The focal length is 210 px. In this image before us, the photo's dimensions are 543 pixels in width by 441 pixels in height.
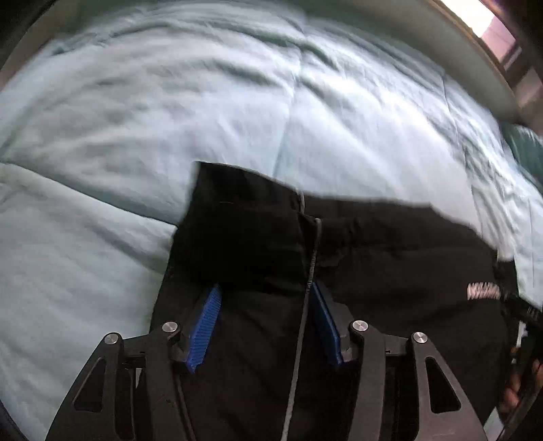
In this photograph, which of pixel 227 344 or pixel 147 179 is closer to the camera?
pixel 227 344

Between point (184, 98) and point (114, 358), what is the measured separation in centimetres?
22.6

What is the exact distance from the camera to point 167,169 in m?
0.154

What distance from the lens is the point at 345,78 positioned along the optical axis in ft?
0.777

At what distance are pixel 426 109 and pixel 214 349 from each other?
49.5cm

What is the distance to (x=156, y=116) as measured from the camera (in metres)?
0.163

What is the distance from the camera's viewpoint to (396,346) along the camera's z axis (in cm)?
6.6

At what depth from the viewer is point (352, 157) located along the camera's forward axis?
19.9 centimetres

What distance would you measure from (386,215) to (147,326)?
0.674ft

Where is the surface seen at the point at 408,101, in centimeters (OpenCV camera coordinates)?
(25.7, -24.0, 26.6)

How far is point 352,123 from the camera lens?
0.703 feet

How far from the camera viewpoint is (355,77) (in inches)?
9.58

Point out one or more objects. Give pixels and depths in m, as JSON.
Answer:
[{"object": "bed", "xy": [169, 112], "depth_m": 0.167}]

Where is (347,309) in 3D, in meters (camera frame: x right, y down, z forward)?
(0.038, 0.037, 0.092)

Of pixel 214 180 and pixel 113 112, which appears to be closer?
pixel 214 180

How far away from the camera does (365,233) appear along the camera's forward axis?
0.492ft

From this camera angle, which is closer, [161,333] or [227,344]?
[161,333]

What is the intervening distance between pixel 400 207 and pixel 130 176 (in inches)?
9.42
